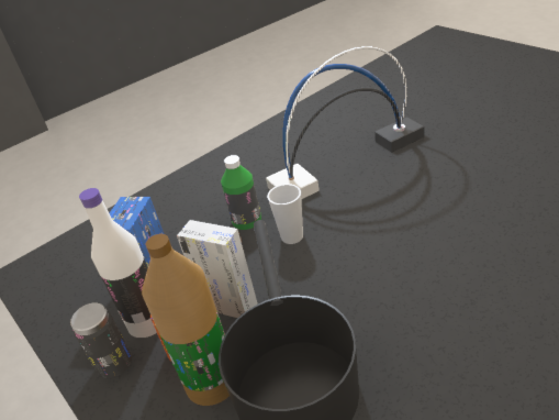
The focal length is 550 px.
Camera distance of the bottle at [239, 195]? Answer in a sentence.
The range from the camera to the bottle at [239, 195] is 115 cm.

Tell me the distance from the viewpoint to the box at [220, 265]. Answer in a sentence.
The photo places the box at [220, 265] at a depth of 93 cm.

Could you estimate how far the spot at pixel [287, 207] is from the camera? Answer in a sentence.
The spot at pixel [287, 207] is at a depth of 108 cm.

